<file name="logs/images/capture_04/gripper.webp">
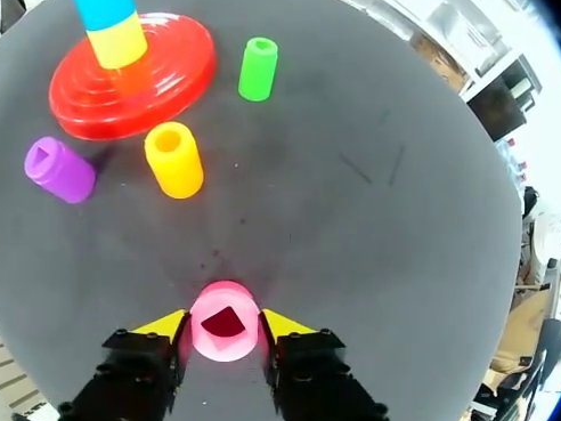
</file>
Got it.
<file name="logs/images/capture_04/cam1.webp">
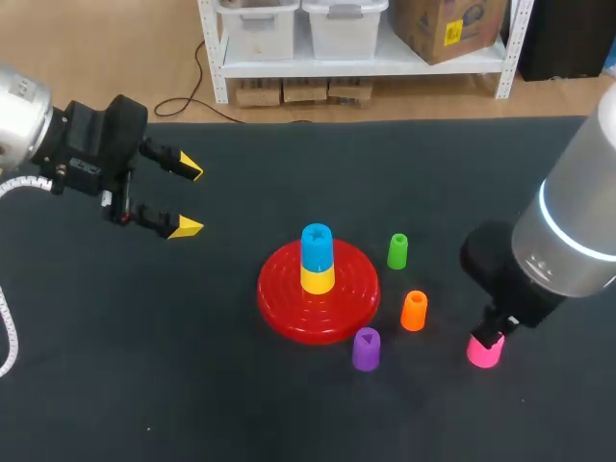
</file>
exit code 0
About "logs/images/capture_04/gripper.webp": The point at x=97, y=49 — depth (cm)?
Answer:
12.2 centimeters
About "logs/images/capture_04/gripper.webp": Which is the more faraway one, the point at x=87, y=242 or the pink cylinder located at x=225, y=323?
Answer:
The point at x=87, y=242
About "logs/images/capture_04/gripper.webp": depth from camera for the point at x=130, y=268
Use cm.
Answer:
13.8 centimeters
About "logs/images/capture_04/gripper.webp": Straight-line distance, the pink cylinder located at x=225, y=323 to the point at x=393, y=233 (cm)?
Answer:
16.2 centimeters
